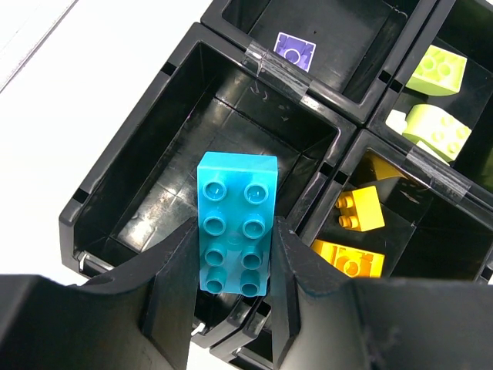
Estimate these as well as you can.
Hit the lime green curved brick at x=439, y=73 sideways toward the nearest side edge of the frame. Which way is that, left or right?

Right.

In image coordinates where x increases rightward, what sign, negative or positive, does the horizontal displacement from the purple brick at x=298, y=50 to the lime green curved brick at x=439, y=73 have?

Positive.

